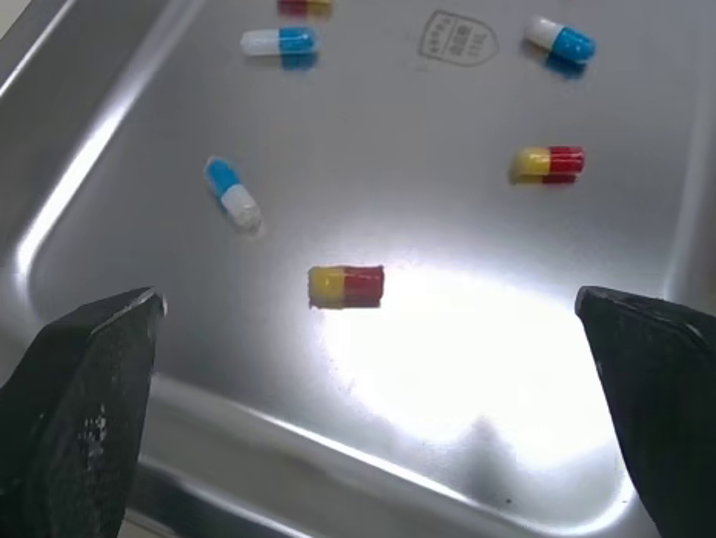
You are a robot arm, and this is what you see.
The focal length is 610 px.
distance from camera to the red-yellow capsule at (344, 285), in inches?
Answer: 5.8in
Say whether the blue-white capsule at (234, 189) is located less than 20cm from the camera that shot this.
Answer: yes
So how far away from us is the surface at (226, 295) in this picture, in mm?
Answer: 149mm
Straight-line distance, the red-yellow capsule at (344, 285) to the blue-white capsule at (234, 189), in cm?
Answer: 3.8cm
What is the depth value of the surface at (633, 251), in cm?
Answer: 15.4cm
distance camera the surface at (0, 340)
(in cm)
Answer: 13.5cm
